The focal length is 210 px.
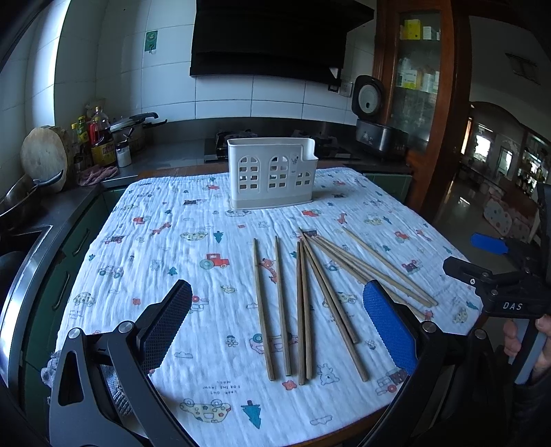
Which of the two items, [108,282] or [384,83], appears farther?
[384,83]

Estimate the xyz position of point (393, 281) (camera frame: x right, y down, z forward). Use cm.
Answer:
(18.6, 9.6, 29.6)

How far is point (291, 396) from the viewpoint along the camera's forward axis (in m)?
0.16

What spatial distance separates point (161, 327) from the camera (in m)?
0.07

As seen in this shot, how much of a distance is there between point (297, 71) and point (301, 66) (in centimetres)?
4.2

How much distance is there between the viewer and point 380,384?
0.543 feet

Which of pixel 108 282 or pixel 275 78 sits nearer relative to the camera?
pixel 108 282

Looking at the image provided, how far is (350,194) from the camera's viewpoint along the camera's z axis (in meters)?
0.57

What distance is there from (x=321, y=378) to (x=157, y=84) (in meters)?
1.37

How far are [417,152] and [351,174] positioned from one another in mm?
682

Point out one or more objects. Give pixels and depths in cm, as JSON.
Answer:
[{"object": "long light-brown wooden chopsticks", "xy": [301, 310], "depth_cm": 25.0}]

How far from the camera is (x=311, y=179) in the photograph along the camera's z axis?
0.48 m

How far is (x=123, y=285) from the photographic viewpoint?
0.818ft

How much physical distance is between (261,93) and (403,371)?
52.56 inches

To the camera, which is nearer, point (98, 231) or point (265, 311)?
point (265, 311)

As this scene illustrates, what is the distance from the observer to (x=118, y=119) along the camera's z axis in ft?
2.58

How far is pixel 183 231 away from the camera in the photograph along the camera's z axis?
1.224 ft

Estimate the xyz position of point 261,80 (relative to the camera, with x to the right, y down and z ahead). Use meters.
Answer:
(-0.099, -0.829, 1.040)
